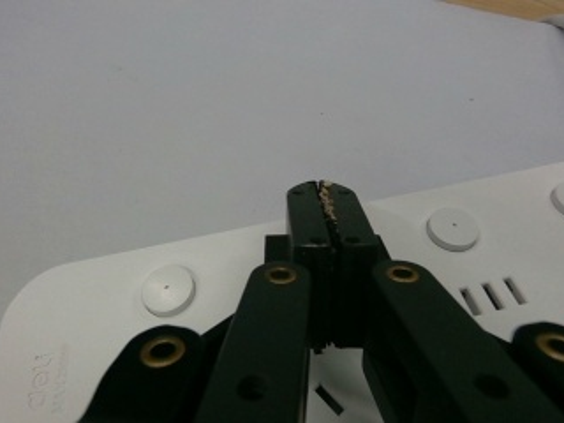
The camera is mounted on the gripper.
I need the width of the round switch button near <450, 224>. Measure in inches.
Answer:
0.6
